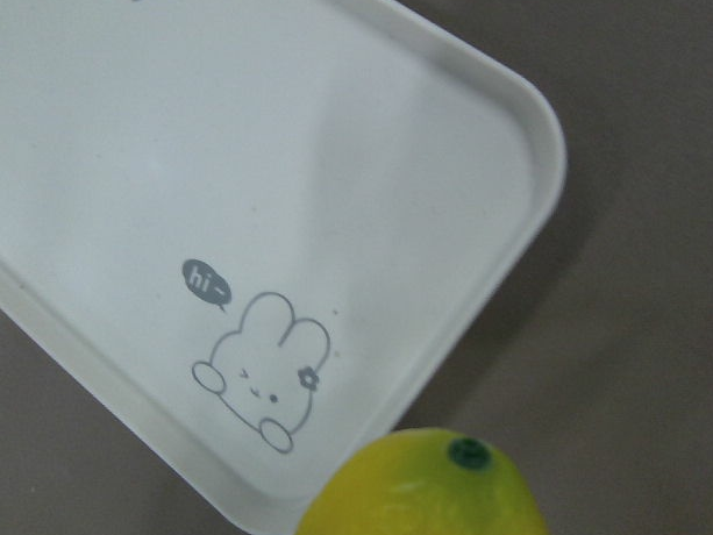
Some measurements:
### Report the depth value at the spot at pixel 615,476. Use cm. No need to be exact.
19 centimeters

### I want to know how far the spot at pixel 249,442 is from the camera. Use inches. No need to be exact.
10 inches

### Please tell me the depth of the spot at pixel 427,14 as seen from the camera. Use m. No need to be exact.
0.20 meters

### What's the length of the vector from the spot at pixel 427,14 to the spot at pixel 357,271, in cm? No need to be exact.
10 centimeters

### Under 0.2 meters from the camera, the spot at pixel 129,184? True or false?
false

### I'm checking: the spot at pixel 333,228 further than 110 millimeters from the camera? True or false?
true

